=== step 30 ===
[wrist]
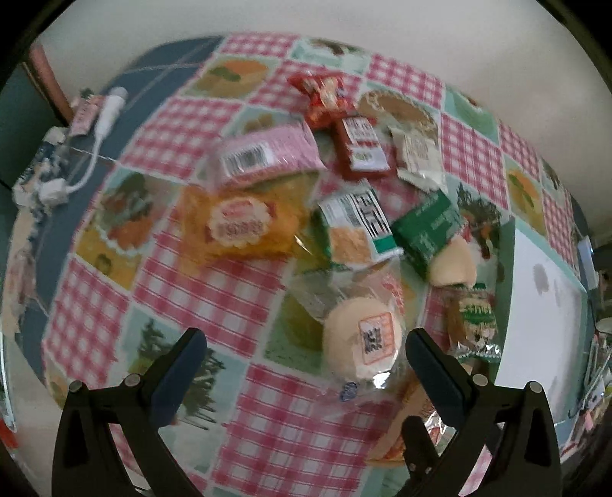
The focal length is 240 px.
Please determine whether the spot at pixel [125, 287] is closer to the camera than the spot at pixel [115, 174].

yes

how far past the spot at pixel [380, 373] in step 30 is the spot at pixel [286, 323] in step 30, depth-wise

1.6 inches

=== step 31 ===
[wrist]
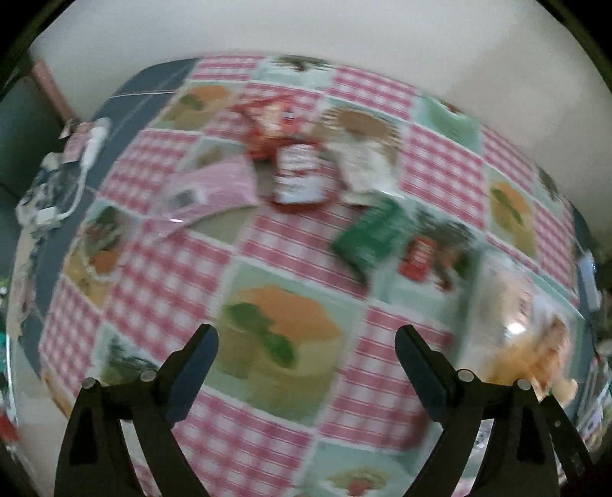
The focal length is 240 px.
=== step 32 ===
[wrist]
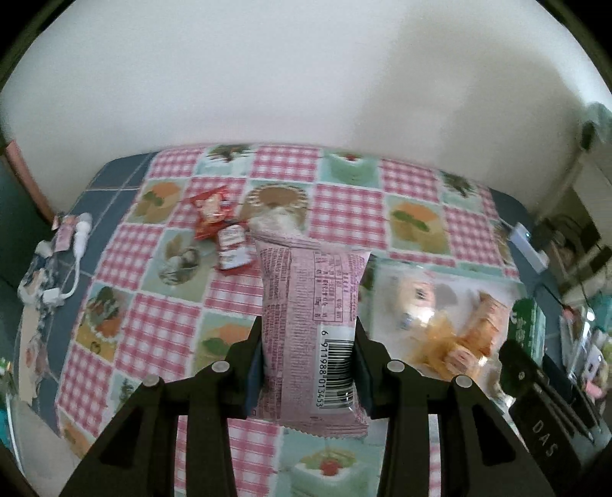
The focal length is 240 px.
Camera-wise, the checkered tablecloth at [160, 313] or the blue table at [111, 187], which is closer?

the checkered tablecloth

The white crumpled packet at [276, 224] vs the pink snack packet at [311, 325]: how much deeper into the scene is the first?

9.4 inches

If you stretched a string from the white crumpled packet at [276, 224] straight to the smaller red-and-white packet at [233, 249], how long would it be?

2.8 inches

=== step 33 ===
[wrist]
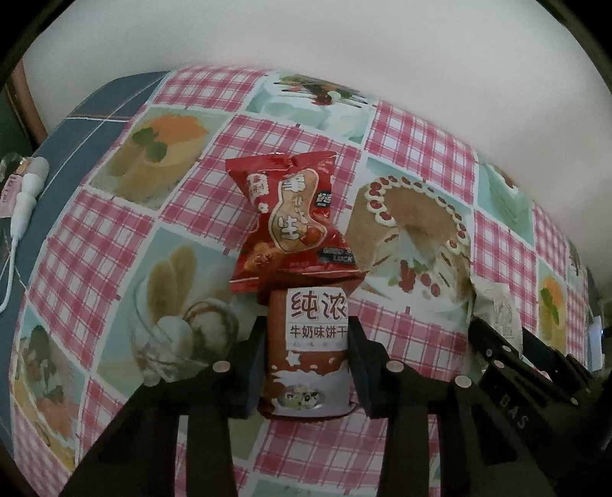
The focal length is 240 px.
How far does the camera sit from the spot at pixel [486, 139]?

8.1 inches

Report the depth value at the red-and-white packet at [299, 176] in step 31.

7.9 inches

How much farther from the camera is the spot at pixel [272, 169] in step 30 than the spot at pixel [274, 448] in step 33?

3.2 inches

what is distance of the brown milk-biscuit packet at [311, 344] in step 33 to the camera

4.1 inches

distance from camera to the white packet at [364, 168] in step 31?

8.3 inches

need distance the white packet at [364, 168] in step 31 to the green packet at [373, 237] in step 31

3.0 inches

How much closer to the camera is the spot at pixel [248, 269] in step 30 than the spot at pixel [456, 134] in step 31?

2.6 inches

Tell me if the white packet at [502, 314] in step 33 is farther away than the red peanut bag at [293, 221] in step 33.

yes

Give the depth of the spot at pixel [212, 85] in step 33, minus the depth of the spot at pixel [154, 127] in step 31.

-3.0 inches

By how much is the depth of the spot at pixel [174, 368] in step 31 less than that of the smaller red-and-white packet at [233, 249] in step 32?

9.2 inches

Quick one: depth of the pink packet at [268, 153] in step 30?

6.8 inches

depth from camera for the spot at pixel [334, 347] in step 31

7.2 inches

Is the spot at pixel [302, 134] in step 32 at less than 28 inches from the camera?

yes

